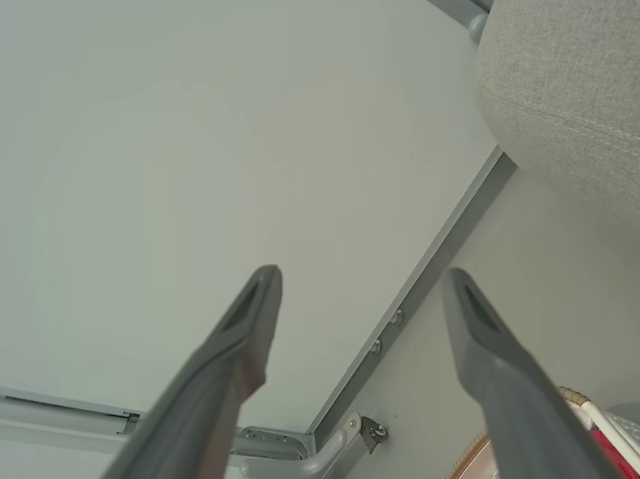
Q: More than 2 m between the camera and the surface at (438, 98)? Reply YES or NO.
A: NO
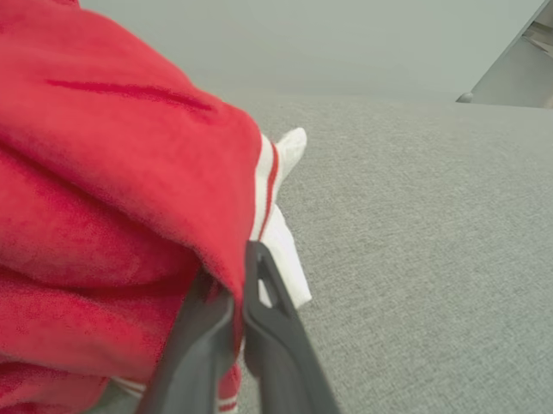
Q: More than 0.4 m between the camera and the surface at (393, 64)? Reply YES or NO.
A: YES
